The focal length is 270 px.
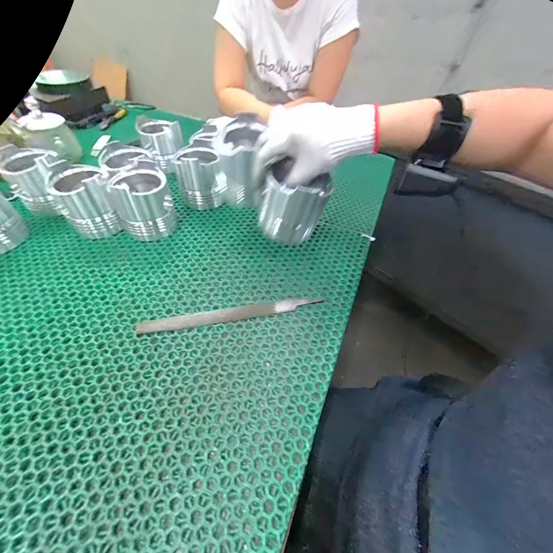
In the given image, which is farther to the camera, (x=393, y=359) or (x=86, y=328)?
(x=393, y=359)

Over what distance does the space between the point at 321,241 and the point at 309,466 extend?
352 millimetres

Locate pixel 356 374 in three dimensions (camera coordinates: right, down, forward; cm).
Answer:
(36.9, 45.3, 122.6)

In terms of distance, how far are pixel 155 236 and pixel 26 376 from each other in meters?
0.25

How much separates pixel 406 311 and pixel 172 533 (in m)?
1.09

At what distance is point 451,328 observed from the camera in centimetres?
104.9

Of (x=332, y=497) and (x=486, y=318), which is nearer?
(x=332, y=497)

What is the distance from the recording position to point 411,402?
1.236 feet

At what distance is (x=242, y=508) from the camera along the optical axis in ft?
0.74

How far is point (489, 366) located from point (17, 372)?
4.378 feet

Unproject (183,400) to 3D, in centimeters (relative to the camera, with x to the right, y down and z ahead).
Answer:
(-9.7, 13.0, 27.9)

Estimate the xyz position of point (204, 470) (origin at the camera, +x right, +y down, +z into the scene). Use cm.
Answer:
(-6.6, 17.6, 24.1)

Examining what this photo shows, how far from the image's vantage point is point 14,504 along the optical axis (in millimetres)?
219

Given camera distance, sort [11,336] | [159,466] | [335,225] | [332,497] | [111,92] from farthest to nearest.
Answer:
[111,92] → [335,225] → [332,497] → [11,336] → [159,466]

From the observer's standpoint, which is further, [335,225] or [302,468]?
[335,225]

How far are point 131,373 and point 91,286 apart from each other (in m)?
0.16

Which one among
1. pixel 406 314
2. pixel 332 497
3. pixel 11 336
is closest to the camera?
pixel 11 336

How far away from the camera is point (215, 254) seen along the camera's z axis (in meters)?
0.42

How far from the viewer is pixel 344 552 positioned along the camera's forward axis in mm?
307

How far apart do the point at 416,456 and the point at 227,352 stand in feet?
0.76

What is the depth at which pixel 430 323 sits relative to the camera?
1.08m

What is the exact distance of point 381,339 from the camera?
3.872 feet

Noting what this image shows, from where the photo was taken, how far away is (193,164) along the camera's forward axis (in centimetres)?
44.5
